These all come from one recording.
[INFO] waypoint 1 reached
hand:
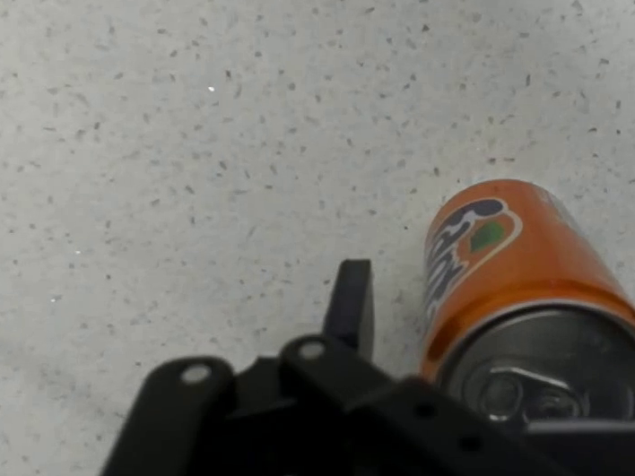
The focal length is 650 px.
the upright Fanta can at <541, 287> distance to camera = 13.8 centimetres
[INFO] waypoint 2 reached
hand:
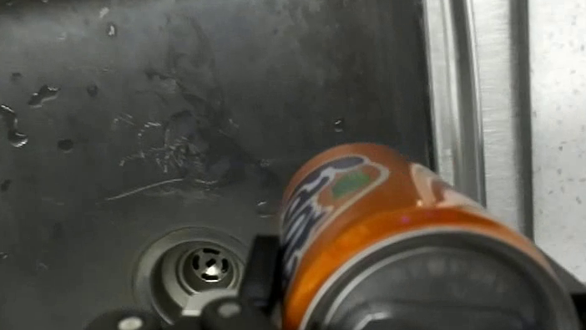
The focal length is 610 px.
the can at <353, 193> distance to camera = 15.1 centimetres
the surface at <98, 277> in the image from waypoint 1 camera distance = 26.4 centimetres
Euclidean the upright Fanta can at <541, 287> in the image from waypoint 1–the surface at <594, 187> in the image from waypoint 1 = 10.3 centimetres
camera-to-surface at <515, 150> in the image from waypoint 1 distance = 22.4 centimetres
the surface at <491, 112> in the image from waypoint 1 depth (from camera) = 22.0 centimetres
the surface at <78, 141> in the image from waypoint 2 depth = 46.6 centimetres
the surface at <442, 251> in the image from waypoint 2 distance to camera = 12.7 centimetres
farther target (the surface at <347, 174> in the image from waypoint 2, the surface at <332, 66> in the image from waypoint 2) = the surface at <332, 66> in the image from waypoint 2
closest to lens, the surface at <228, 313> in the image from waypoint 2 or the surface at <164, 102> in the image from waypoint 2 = the surface at <228, 313> in the image from waypoint 2
